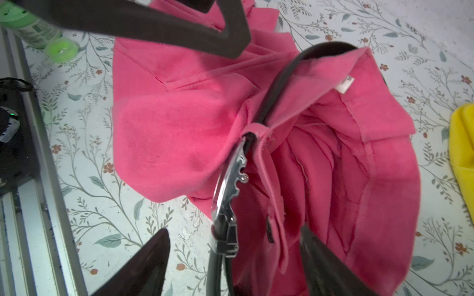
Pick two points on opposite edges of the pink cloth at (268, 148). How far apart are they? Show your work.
Real span ≈ 32.6 cm
Edge pixels: (113, 148), (412, 148)
Span in pixels = 412 - 113 = 299 px
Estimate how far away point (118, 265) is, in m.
0.205
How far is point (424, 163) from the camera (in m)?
0.253
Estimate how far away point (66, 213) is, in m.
0.226
